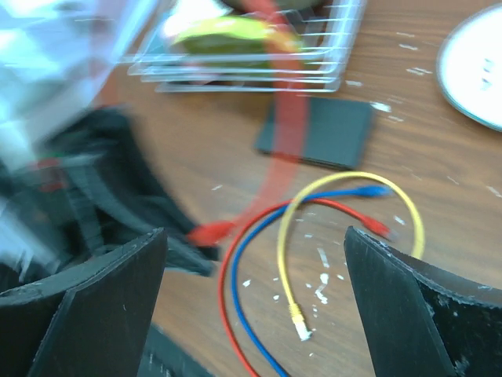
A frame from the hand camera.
**Question:** Which side should I shove the red plug at (373, 225) from, right or left, so it slides out of the frame across the closer side edge?
**Answer:** Left

**Question:** To push the yellow plug at (295, 312) closer to the red plug at (373, 225), which way in the camera image should the gripper shove it, left or right?
**Answer:** Right

**Question:** If the gripper's shell got scuffed by the yellow plug at (295, 312), which side, right or left in the camera's view, would the scuff least likely be on?
**Answer:** Left

